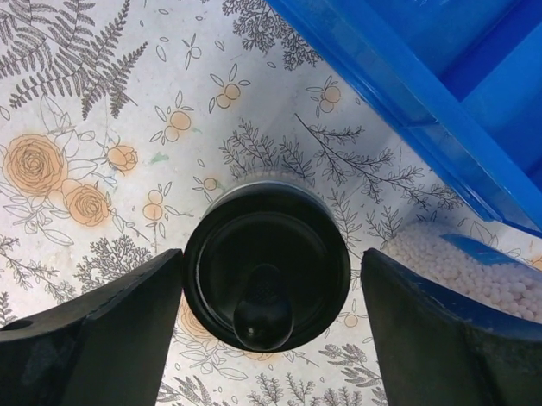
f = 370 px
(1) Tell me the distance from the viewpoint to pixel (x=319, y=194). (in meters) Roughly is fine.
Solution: 0.24
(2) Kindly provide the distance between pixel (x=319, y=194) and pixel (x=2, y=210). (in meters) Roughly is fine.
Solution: 0.21
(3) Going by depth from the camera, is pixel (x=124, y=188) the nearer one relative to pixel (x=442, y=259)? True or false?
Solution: False.
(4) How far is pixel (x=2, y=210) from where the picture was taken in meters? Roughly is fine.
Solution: 0.24
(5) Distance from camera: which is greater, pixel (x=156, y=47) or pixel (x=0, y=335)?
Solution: pixel (x=156, y=47)
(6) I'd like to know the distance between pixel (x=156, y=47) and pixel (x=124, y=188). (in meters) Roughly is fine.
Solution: 0.09
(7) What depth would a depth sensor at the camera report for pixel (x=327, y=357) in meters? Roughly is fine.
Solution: 0.26
